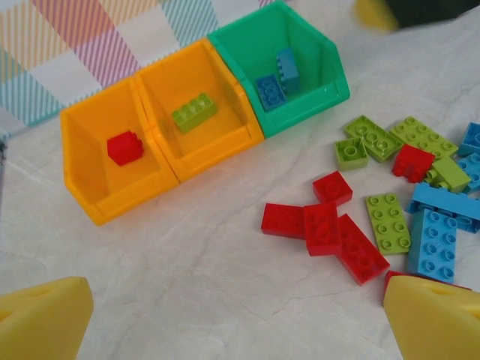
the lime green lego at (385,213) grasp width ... 3.2 centimeters
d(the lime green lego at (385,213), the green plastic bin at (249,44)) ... 31.3 centimeters
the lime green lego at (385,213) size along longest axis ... 6.3 centimeters
